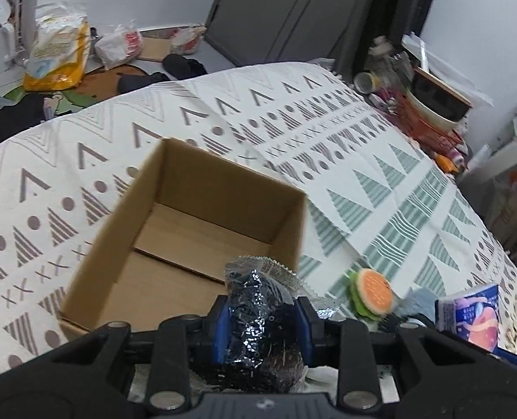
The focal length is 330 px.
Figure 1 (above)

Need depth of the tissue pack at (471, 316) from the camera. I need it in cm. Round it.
approximately 15 cm
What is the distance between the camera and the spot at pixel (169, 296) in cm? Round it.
approximately 30 cm
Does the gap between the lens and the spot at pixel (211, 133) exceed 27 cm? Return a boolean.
true
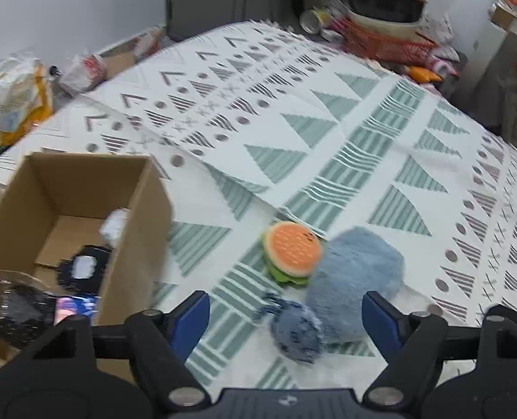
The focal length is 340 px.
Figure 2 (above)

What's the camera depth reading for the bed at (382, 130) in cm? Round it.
approximately 45 cm
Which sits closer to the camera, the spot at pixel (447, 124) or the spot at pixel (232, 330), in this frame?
the spot at pixel (232, 330)
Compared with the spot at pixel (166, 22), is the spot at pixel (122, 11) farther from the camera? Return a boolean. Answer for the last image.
false
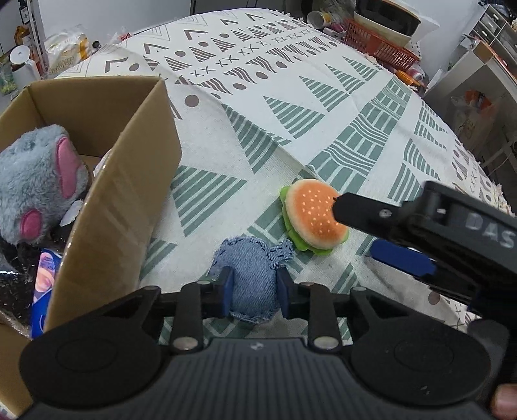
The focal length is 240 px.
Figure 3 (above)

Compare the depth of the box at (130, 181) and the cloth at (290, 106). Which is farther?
the cloth
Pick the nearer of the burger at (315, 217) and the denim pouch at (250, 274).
the denim pouch
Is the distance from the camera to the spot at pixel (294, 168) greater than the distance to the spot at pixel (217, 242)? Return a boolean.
true
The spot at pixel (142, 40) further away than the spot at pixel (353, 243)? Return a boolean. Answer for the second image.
true
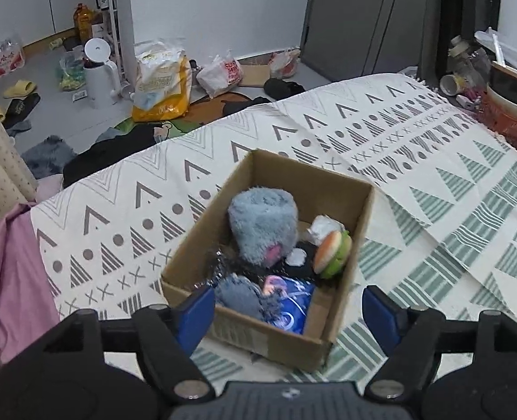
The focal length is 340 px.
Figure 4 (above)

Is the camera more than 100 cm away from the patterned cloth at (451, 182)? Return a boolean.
false
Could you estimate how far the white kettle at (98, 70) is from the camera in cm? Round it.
approximately 117 cm
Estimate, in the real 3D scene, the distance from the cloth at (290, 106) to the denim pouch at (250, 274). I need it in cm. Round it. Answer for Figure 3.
approximately 21 cm
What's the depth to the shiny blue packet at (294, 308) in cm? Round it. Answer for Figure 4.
approximately 32 cm
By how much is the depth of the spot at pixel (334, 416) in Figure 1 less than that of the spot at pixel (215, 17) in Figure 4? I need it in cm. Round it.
120 cm
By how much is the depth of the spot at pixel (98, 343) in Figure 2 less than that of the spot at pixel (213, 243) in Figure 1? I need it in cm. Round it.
26 cm
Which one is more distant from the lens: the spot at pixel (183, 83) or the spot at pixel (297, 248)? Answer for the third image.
the spot at pixel (183, 83)
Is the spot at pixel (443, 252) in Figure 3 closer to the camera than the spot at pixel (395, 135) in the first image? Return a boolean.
true
